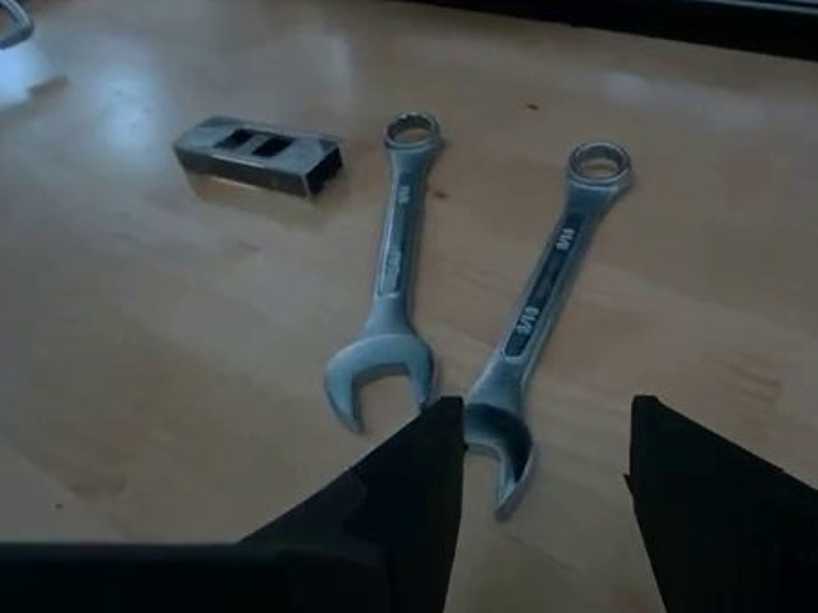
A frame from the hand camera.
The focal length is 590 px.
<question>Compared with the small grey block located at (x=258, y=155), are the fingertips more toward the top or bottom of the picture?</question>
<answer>bottom</answer>
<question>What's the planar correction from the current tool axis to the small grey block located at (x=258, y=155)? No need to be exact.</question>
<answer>10 cm left, then 3 cm up</answer>
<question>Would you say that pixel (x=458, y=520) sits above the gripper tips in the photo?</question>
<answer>no</answer>
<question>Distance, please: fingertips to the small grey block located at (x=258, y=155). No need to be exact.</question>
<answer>17 cm</answer>
